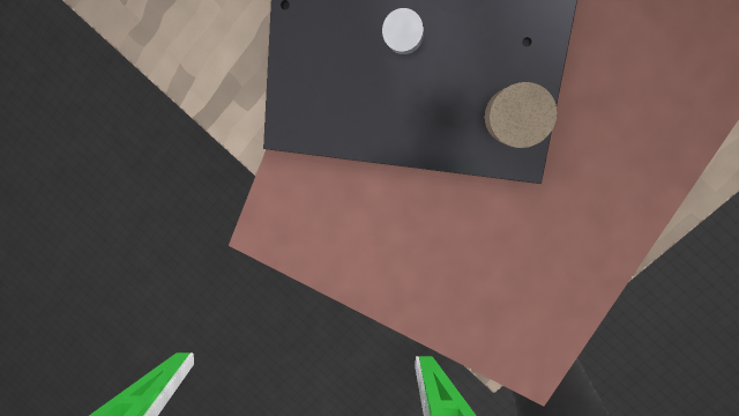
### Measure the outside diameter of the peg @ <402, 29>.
~0.024 m.

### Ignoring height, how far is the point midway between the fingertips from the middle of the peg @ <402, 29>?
~0.136 m.

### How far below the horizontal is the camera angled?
~75 degrees.

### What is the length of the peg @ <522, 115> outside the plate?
~0.031 m.

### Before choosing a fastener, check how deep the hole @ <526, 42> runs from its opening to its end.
~0.007 m.

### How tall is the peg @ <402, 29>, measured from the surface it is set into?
~0.013 m.

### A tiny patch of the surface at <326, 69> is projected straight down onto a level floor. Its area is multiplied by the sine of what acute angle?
~90 degrees.

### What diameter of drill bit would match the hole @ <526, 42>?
~0.005 m.

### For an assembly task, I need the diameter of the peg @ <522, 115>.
~0.035 m.

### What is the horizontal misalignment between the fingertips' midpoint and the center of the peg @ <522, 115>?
~0.123 m.

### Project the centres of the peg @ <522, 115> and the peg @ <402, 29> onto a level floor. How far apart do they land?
~0.084 m.

